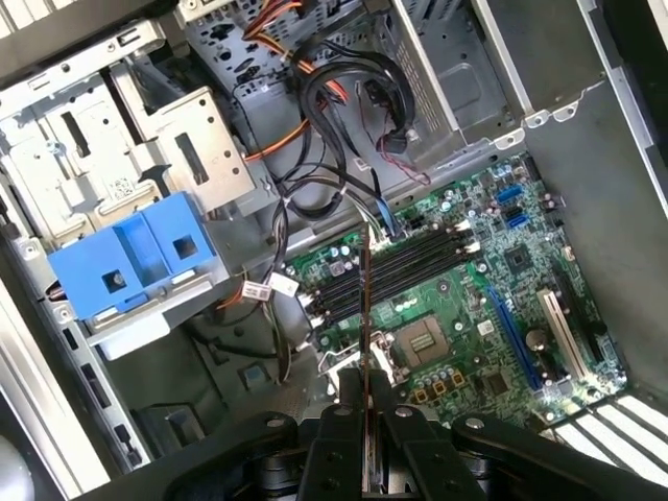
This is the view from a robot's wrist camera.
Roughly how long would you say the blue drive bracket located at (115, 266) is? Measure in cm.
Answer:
About 8 cm
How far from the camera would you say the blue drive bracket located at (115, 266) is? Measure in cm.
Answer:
About 22 cm
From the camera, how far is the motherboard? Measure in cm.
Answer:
About 38 cm
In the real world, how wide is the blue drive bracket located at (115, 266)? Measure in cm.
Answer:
About 4 cm
